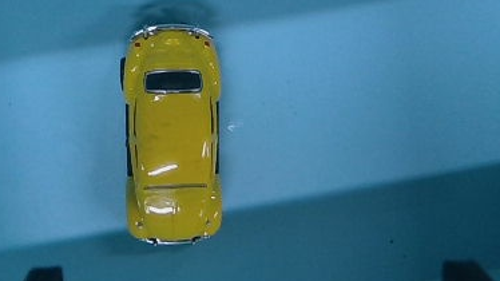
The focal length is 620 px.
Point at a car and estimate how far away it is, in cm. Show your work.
Position in the image: (169, 67)
Edge pixels: (169, 24), (172, 242)
Size in the image = sqrt((172 - 169)^2 + (242 - 24)^2) = 218 px
Real size: about 10.2 cm
Depth = focal length * real size / size in the image = 620 * 10.2 / 218 = 29.0 cm
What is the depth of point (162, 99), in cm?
27.7
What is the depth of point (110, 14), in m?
0.30
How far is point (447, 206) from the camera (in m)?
0.33
